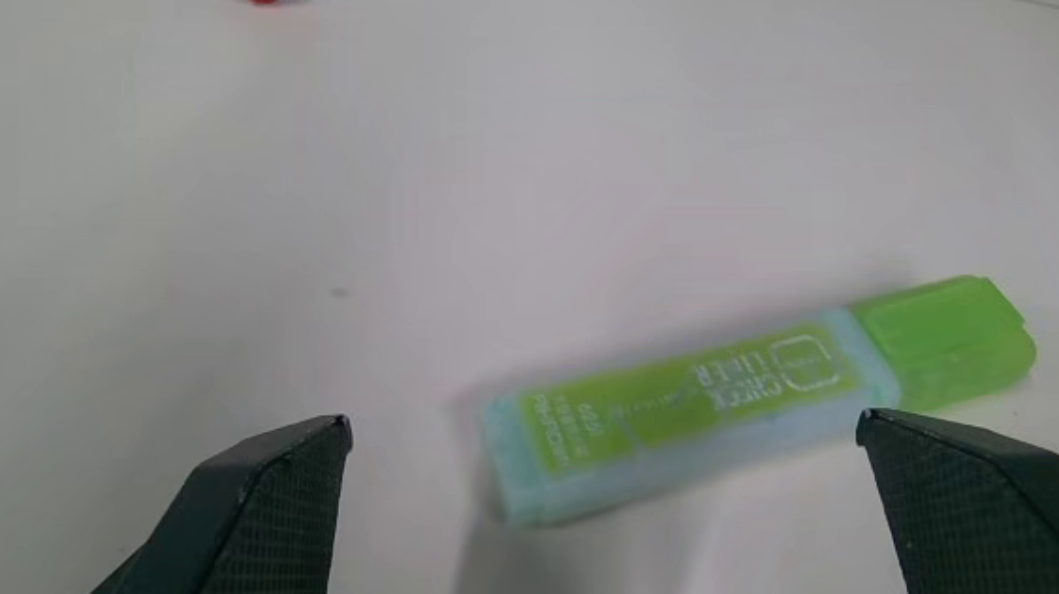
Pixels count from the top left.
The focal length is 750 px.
Prompt: What is the longest dimension of the green highlighter at (753, 401)? Answer in inches. Digits only.
Response: 4.6

Prompt: how wide is the green highlighter at (753, 401), more than 1.5 in?
Response: Nope

Prompt: Tell me the distance between the camera and the green highlighter at (753, 401). Answer in inches. Digits only.
Response: 5.6

